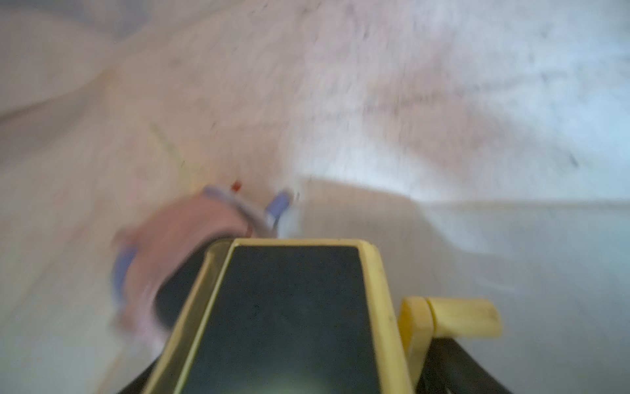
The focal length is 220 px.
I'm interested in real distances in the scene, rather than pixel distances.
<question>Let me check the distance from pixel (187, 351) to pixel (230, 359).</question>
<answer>Around 12mm.</answer>
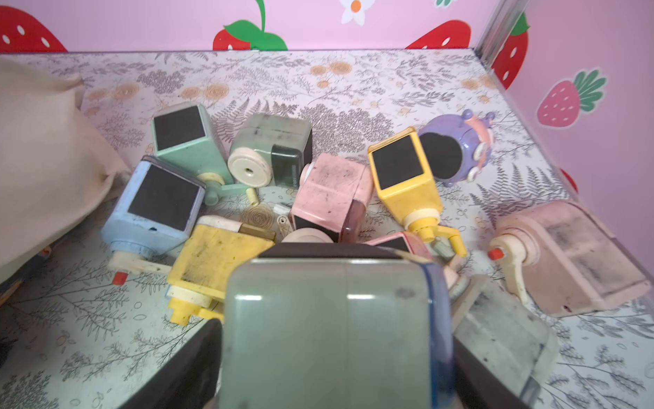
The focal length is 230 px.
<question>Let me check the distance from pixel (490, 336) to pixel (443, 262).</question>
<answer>Around 89mm.</answer>
